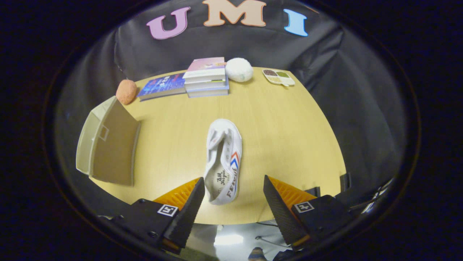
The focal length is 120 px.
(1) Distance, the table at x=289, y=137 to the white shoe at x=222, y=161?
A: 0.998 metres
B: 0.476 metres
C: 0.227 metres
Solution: C
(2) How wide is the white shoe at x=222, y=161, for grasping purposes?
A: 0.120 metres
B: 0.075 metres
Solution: B
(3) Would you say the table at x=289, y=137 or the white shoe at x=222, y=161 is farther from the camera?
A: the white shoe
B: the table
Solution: B
